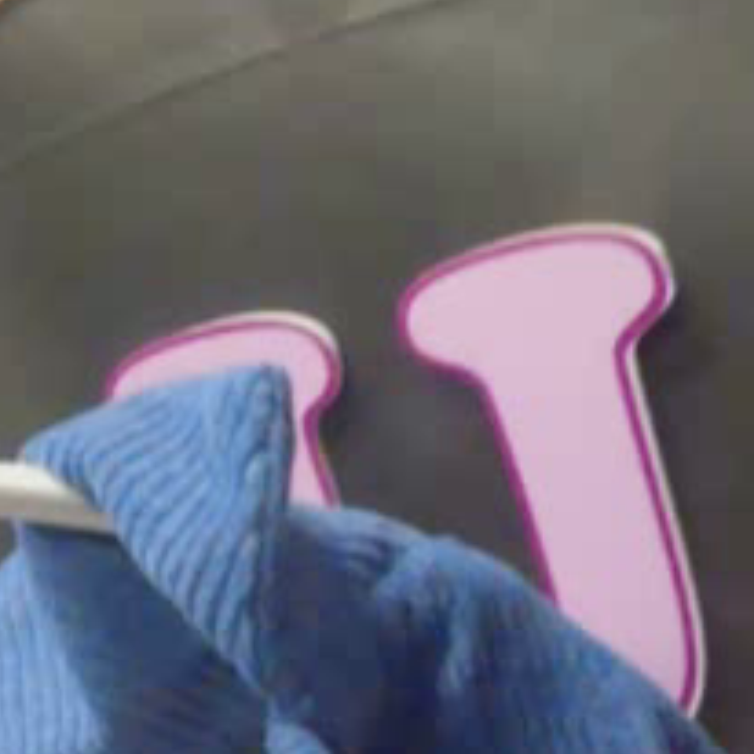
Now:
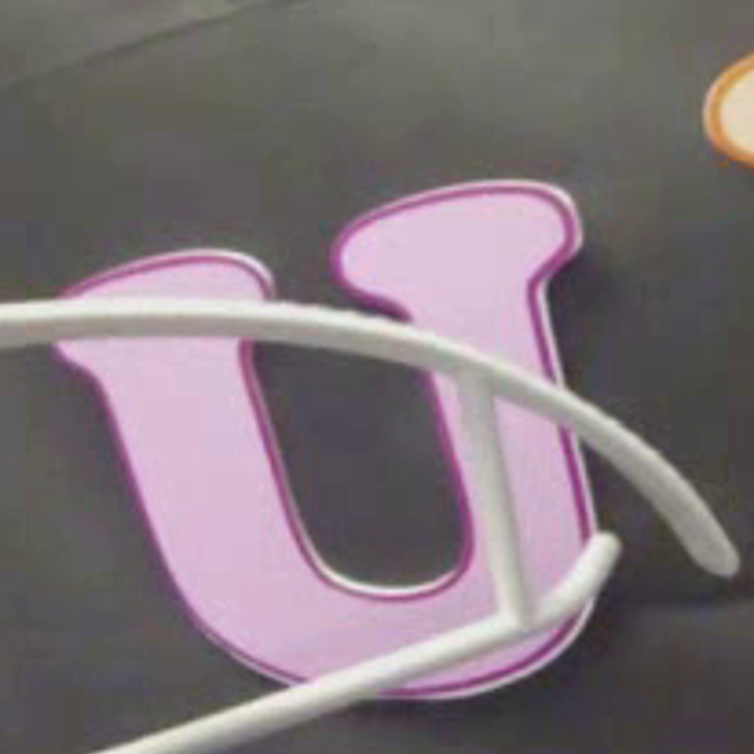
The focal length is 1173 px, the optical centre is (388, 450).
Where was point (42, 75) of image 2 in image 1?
[91, 125]
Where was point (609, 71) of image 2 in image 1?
[698, 94]
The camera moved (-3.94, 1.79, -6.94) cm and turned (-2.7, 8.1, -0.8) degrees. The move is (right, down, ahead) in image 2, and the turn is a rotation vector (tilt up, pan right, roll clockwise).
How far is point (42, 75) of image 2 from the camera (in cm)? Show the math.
In image 1: (91, 125)
Lens distortion: too large to triangulate
Depth ≈ 62.7 cm
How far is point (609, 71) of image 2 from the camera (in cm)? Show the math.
In image 1: (698, 94)
Lens distortion: too large to triangulate
Depth ≈ 52.4 cm
